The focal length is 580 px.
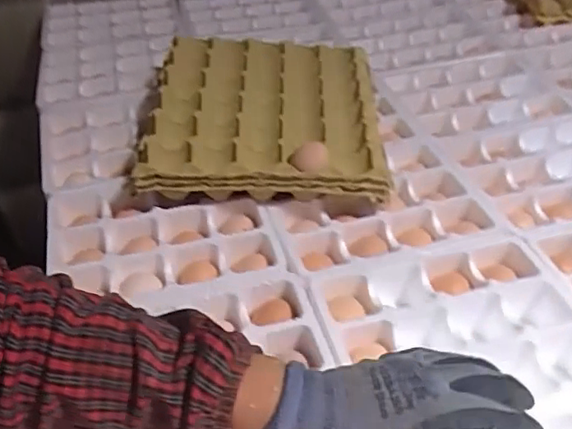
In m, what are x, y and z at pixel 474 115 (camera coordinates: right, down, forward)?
(0.294, -0.155, 0.904)

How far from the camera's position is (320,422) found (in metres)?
0.35

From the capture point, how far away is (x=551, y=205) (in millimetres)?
713

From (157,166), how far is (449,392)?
410mm

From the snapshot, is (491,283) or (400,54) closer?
(491,283)

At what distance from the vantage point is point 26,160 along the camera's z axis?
142.3 centimetres

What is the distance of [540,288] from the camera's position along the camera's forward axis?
0.59 metres

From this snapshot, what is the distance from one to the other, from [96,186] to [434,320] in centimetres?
44.3

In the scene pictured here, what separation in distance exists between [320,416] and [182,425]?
0.276 ft

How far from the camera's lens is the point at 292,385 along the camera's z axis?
14.35 inches

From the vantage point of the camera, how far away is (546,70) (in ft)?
3.42

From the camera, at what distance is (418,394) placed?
1.169 ft

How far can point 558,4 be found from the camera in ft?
3.85

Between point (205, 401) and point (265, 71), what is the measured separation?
1.800 ft

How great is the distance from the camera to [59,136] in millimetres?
829

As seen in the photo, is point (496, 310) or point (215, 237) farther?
point (215, 237)

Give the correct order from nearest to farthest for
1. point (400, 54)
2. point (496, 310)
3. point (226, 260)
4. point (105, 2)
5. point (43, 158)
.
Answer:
1. point (496, 310)
2. point (226, 260)
3. point (43, 158)
4. point (400, 54)
5. point (105, 2)

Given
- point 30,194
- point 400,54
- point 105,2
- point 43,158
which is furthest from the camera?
point 30,194

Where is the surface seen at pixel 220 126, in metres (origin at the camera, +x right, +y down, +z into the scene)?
(-0.082, -0.110, 0.723)

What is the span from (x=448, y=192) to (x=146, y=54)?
0.60m

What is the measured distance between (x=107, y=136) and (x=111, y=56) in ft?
0.87

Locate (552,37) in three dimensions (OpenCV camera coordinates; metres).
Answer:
(0.517, -0.343, 1.125)

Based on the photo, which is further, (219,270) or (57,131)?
(57,131)
